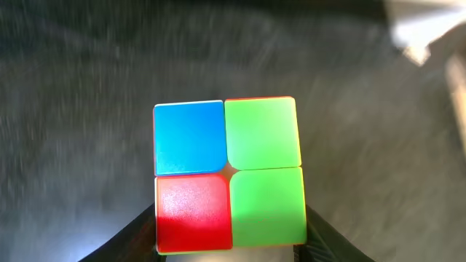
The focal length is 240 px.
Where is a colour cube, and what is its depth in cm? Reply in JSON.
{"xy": [226, 208], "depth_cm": 7.7}
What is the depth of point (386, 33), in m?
0.286
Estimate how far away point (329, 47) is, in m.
0.265
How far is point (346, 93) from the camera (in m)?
0.253
